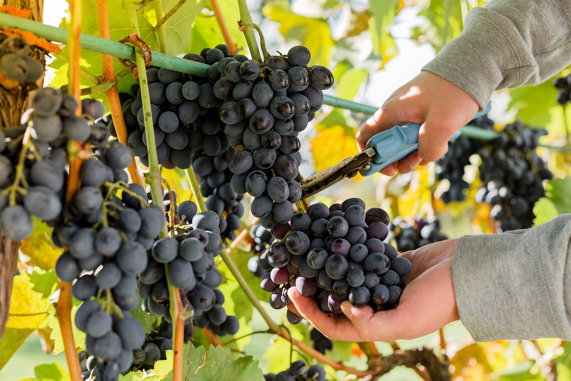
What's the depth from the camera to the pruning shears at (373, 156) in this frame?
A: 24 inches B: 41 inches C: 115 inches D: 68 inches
A
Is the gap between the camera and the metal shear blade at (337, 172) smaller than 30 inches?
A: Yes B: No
A
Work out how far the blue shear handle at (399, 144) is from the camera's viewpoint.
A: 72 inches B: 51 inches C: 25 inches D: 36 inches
C
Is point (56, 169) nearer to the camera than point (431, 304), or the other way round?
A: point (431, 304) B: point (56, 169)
B
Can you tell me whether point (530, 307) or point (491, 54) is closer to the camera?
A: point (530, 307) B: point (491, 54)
A
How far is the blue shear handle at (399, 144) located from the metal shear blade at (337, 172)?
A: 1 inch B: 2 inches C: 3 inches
C
